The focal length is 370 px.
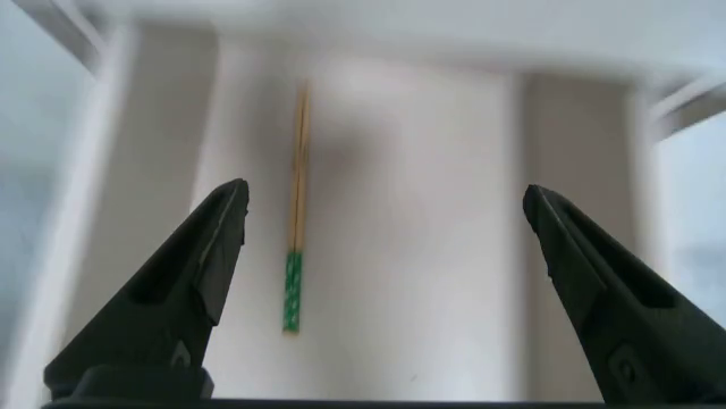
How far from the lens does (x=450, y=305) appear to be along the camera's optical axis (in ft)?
1.117

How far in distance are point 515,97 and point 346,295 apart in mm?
272

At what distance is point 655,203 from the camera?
0.230m

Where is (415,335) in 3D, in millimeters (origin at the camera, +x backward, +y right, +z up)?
(-334, 49, -119)

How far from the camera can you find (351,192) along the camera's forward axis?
355mm

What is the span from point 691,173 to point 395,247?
29.8 cm

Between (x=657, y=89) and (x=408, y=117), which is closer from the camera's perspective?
(x=657, y=89)

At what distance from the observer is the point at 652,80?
0.224 metres

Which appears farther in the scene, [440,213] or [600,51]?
[440,213]

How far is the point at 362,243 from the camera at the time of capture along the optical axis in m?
0.345

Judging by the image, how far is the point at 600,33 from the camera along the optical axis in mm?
188

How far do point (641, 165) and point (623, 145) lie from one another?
0.019 metres

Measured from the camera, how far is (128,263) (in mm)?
236

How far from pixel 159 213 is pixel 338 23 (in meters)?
0.189

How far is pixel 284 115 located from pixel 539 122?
24.3cm

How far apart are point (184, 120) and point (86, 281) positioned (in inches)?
5.93

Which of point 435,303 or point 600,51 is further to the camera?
point 435,303

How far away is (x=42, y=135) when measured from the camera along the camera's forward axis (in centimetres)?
34.4

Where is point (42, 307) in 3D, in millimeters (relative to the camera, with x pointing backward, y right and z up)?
(-191, -164, -53)

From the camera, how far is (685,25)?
18.1cm

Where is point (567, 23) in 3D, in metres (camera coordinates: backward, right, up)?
(-0.183, 0.102, 0.089)
